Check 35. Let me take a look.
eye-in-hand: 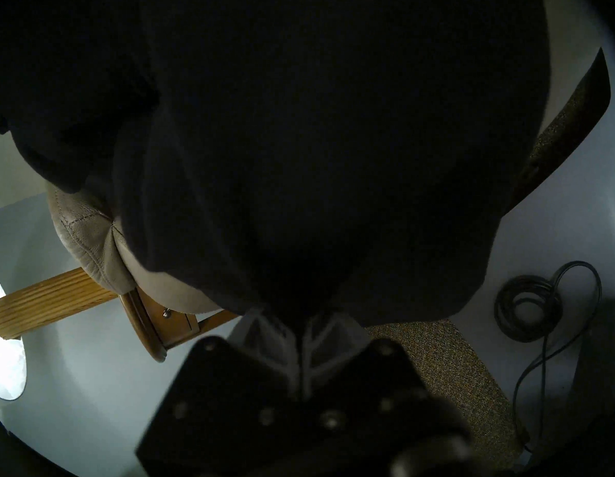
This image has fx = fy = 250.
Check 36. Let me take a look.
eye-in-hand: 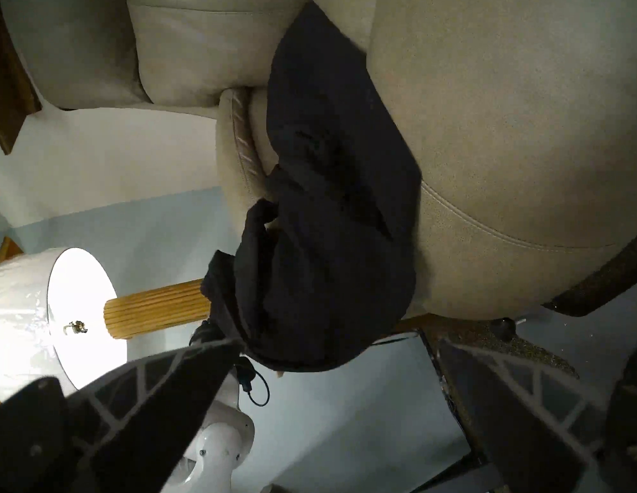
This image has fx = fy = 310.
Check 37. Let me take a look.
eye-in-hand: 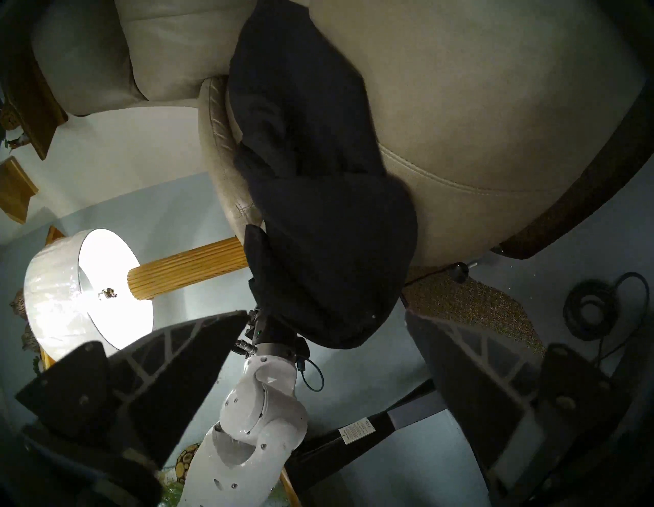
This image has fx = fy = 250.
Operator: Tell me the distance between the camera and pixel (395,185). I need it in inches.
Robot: Around 8.7 inches
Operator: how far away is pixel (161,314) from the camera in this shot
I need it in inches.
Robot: Around 43.2 inches
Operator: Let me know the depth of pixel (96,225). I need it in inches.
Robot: Around 51.2 inches
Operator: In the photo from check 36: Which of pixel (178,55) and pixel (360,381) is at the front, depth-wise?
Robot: Pixel (178,55)
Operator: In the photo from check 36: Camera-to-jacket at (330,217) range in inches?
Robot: Around 11.7 inches
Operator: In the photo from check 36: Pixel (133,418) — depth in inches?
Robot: Around 2.6 inches
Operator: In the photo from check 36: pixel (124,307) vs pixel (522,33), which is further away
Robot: Pixel (124,307)
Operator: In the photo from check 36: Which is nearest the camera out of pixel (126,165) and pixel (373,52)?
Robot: Pixel (373,52)
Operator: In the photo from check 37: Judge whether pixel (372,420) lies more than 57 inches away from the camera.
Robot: No
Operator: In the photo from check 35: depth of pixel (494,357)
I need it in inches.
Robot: Around 17.6 inches
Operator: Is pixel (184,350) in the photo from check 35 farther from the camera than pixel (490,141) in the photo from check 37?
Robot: Yes
